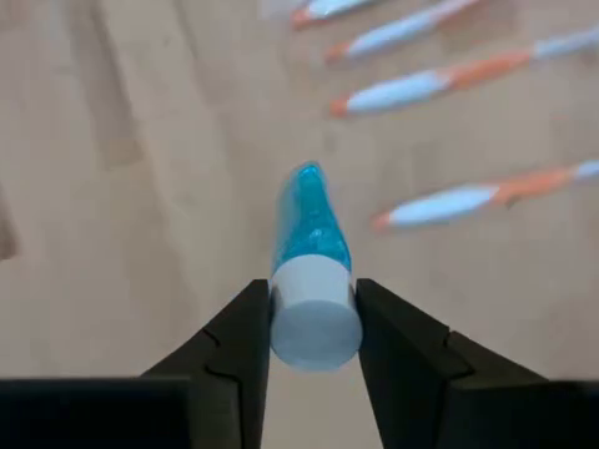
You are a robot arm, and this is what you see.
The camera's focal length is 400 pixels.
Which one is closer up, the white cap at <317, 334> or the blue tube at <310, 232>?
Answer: The white cap, it seems.
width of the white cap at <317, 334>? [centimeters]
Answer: It's about 1.8 cm across.
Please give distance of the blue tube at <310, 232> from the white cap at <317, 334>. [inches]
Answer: 1.4 in or so.
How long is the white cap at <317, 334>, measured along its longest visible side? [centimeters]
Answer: Around 2.8 cm, longest side.
